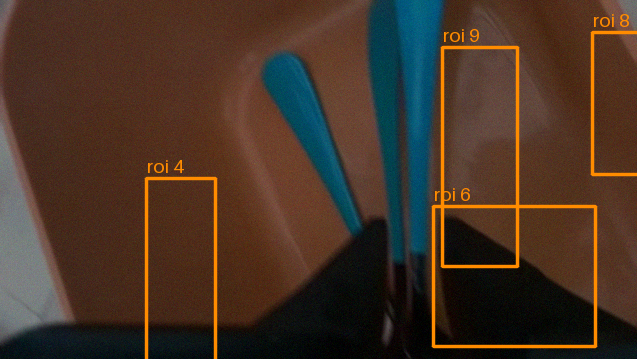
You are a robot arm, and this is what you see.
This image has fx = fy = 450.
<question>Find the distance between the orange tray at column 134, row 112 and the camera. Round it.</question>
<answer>It's 15 centimetres away.</answer>
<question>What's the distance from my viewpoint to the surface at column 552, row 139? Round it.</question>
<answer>Looks like 14 centimetres.</answer>
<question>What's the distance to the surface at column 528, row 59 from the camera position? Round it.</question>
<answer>I'd say 14 centimetres.</answer>
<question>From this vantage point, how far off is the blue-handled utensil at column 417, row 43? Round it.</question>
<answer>Roughly 12 centimetres from the viewpoint.</answer>
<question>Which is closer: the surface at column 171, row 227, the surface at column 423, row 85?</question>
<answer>The surface at column 423, row 85 is the nearer one.</answer>
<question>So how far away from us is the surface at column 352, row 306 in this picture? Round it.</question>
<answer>About 6 centimetres from the camera.</answer>
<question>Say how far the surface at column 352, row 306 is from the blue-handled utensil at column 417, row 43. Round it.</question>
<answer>~8 centimetres</answer>
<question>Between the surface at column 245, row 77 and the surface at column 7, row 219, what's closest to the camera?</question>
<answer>The surface at column 245, row 77 is closer.</answer>
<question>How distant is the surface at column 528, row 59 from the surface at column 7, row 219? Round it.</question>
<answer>That's roughly 25 centimetres.</answer>
